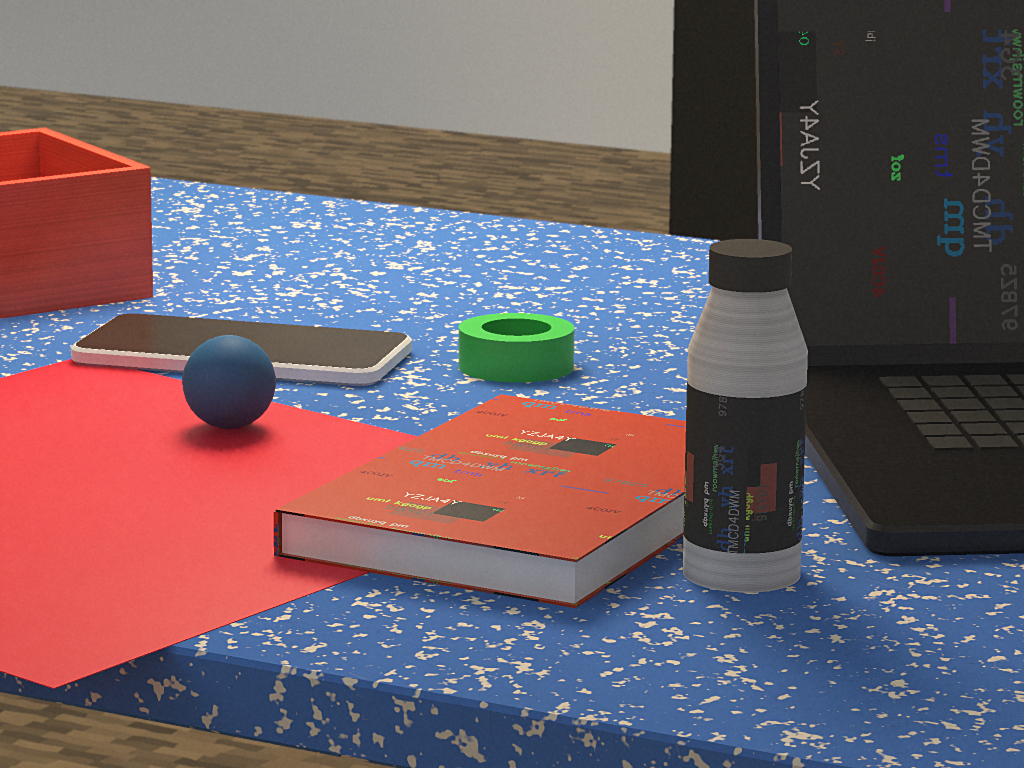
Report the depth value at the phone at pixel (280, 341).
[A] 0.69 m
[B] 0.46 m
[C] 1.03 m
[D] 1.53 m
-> [D]
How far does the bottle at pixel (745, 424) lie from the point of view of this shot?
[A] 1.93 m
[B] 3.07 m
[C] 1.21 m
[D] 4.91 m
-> [C]
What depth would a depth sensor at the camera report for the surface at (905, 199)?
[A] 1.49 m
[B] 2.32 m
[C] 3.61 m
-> [A]
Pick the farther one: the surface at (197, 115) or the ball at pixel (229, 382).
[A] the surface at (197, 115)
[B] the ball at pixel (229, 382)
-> [A]
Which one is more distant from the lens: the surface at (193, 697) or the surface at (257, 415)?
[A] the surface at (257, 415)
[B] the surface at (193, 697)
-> [A]
